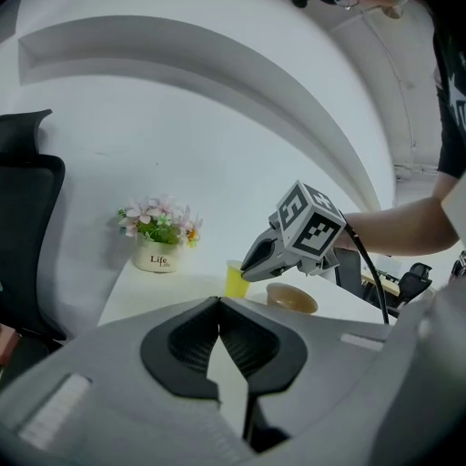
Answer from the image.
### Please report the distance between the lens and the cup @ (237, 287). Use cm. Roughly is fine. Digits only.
28

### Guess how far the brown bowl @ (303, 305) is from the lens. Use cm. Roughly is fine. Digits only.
24

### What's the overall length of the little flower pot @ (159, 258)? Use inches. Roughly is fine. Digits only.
4

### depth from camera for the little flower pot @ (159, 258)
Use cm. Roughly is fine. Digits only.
32

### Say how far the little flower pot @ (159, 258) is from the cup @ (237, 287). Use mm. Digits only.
197

